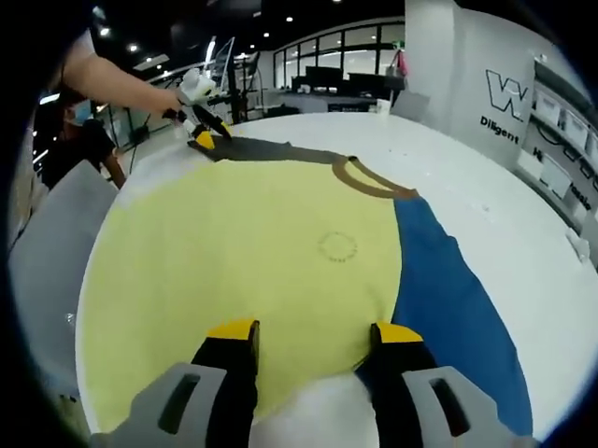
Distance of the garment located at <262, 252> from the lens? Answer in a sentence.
The distance from the camera to the garment located at <262, 252> comes out to 16.6cm.
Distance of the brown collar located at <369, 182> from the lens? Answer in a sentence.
The distance from the camera to the brown collar located at <369, 182> comes out to 25.3cm.
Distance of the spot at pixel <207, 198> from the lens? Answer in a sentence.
The distance from the camera to the spot at pixel <207, 198> comes out to 23.3cm.
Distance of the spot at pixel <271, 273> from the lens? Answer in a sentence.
The distance from the camera to the spot at pixel <271, 273> comes out to 15.1cm.
